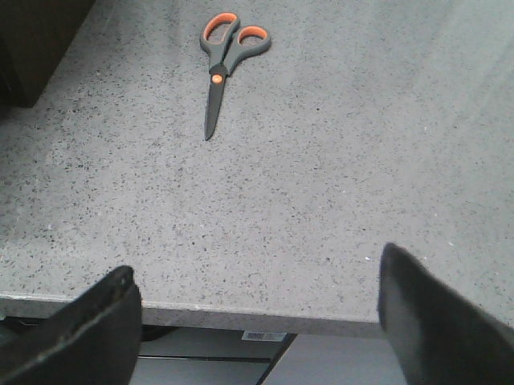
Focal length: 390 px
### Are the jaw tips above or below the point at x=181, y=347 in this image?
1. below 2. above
2

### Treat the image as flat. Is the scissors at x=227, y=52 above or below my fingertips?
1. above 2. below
1

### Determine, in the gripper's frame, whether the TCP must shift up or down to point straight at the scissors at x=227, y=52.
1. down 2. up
2

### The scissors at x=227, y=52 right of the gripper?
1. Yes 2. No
2

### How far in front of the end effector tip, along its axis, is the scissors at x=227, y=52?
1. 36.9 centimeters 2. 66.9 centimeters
1

